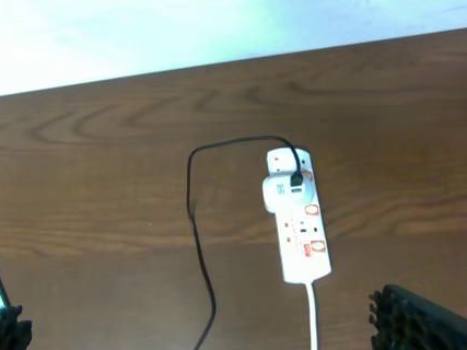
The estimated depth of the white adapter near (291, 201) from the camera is five hundred one millimetres.
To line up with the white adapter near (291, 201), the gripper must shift right.
